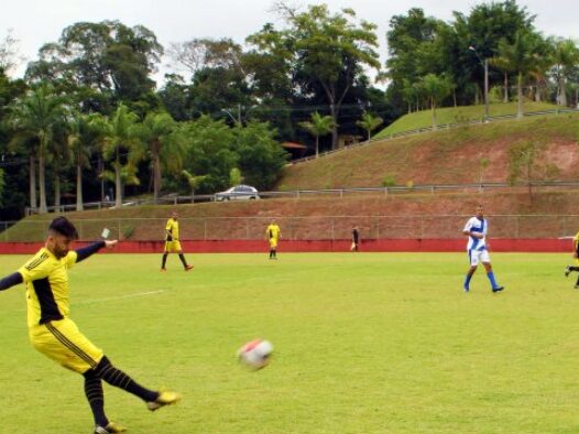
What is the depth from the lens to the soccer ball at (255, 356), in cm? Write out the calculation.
Edge pixels: (236, 353), (273, 353)
Real span across the line of sight: about 34.7 cm
Span in the image = 273 - 236 = 37 px
Focal length: about 1020 px
Depth = focal length * real span / span in the image = 1020 * 34.7 / 37 = 956.6 cm
